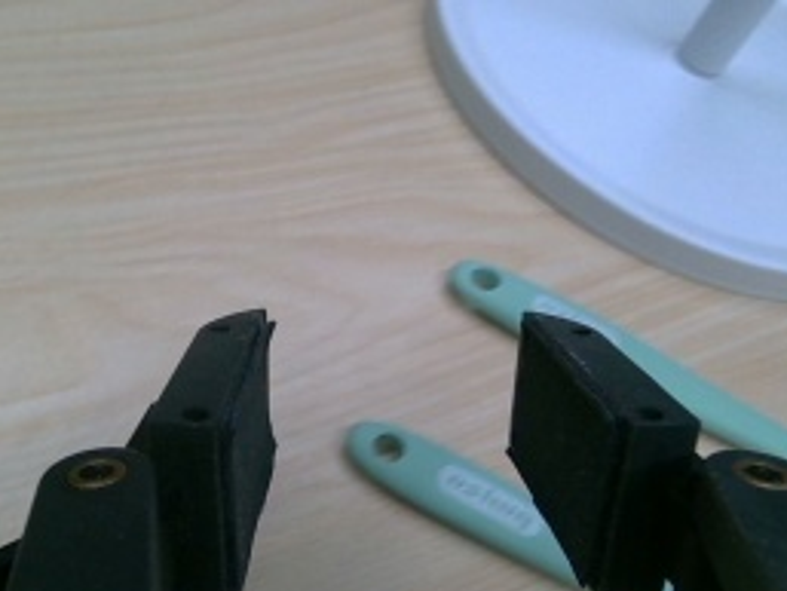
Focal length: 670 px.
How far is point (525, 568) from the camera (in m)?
0.146
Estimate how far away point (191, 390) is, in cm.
8.3
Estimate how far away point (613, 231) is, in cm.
20.2
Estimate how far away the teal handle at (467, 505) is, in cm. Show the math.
Actual size ≈ 1.4 cm
Endpoints: (455, 529), (485, 472)
Size in the image = sqrt((485 - 455)^2 + (529 - 472)^2) = 64 px
Distance = focal length * actual size / size in the image = 670 * 1.4 / 64 = 14.7 cm
